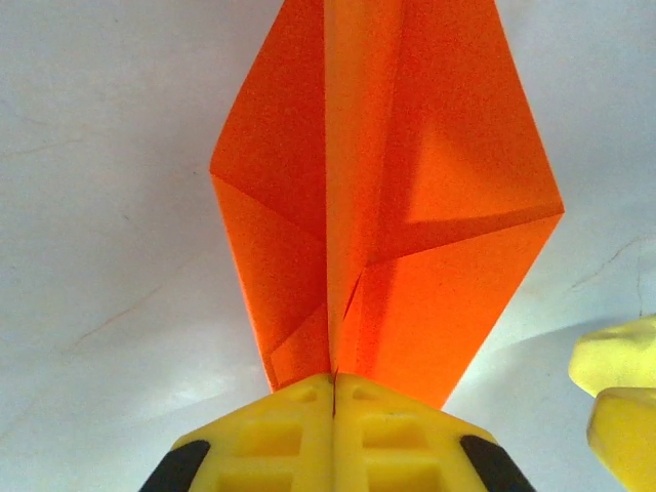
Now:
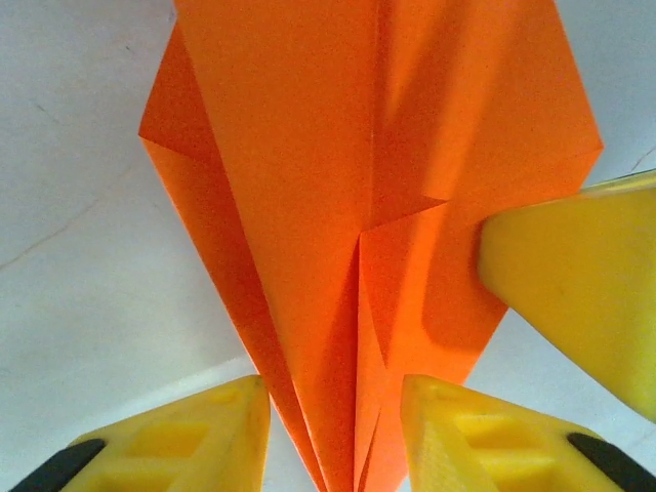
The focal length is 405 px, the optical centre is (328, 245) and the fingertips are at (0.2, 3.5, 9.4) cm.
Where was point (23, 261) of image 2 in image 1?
[101, 331]
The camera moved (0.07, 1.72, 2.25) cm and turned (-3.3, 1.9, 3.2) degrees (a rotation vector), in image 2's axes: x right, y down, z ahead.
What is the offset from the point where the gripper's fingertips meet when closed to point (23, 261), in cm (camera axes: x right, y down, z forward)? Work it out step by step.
Match in image 1: (101, 331)
Lens distortion: small
Corrected for the turn = (101, 331) rotated by (3.3, -1.9, -3.2) degrees = (90, 321)
Disparity in x = 90 − 23 = 67 px
Pixels from centre = 90 − 328 = -238 px
Depth = (focal length × move right − pixels from centre × move ahead) ÷ disparity = (405 × 0.07 − (-238) × 2.25) ÷ 67 = (28.35 − (-535.5)) ÷ 67 = 563.85 ÷ 67 = 8.4 cm
Right of the camera ≈ -6.5 cm
Down from the camera ≈ 0.3 cm
From the fingertips = (right, down, depth) − fingertips = (-6.5, 0.3, 8.4) − (0.2, 3.5, 9.4) = (-6.7, -3.2, -1.0) cm
Between the fingers? no
